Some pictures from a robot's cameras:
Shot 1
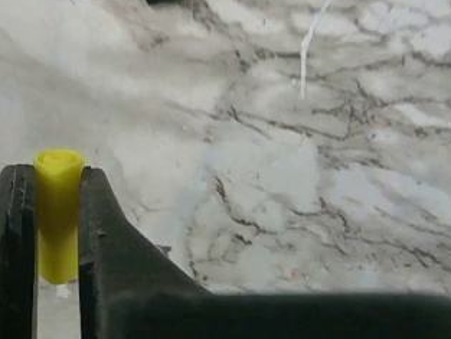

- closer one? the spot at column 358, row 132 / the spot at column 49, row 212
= spot at column 49, row 212
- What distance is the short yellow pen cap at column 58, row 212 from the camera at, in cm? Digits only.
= 13.5
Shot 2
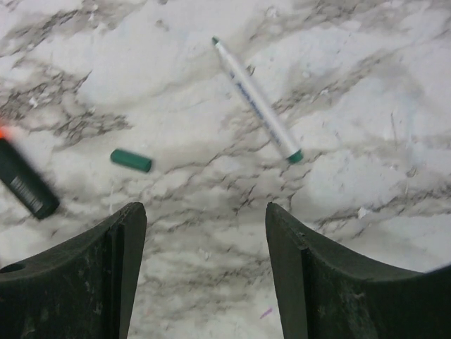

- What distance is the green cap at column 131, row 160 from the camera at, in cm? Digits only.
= 23.8
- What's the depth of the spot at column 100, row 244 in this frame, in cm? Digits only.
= 9.2
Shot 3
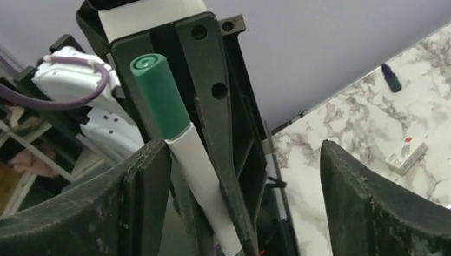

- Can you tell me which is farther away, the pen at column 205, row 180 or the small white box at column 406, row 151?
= small white box
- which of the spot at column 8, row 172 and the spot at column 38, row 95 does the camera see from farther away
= spot at column 8, row 172
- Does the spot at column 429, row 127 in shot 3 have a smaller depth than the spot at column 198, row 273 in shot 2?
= Nope.
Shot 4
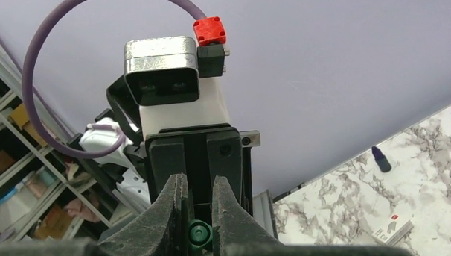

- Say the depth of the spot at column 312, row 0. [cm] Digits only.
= 65.8
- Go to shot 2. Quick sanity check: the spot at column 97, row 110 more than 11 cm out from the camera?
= Yep.
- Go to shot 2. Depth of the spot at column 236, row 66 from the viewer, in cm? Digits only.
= 23.0
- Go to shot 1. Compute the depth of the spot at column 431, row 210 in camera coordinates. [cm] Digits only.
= 25.5
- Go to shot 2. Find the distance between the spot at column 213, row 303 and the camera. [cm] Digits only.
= 24.0
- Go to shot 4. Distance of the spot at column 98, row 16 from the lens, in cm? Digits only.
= 66.9
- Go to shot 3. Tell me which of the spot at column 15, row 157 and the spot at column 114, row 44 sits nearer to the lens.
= spot at column 114, row 44
